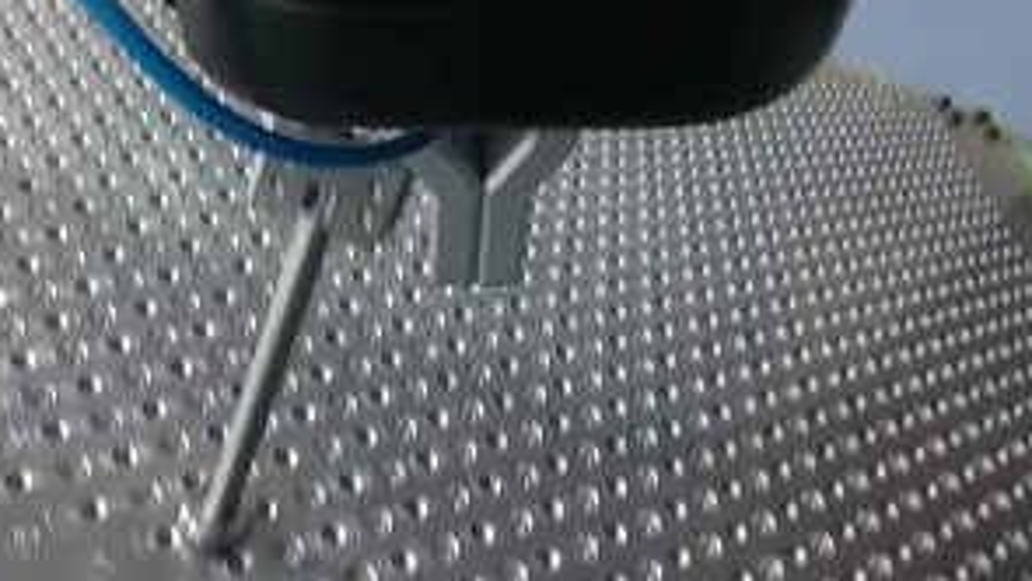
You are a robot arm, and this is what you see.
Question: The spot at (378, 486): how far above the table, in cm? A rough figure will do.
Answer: 0 centimetres

